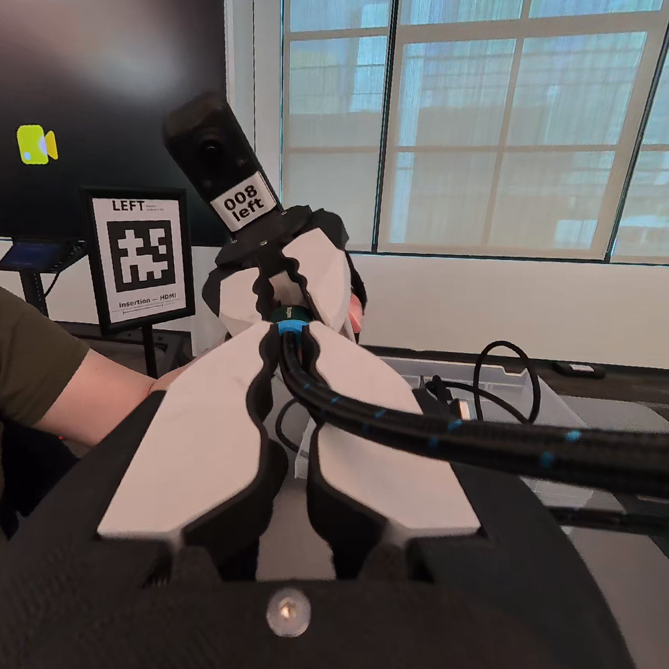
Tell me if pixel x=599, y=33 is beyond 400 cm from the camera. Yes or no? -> No.
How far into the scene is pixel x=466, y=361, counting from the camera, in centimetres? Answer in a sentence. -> Looking through the camera, pixel x=466, y=361 is about 296.7 cm away.
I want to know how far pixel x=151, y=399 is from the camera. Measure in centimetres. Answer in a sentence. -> The camera is separated from pixel x=151, y=399 by 9.0 cm.
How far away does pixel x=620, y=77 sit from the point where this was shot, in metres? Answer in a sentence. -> The distance from the camera to pixel x=620, y=77 is 2.540 m.
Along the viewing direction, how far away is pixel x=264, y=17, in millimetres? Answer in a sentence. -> Measured from the camera, pixel x=264, y=17 is 2491 mm away.
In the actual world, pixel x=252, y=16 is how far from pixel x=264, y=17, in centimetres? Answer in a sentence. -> The actual distance between pixel x=252, y=16 and pixel x=264, y=17 is close to 8.2 cm.
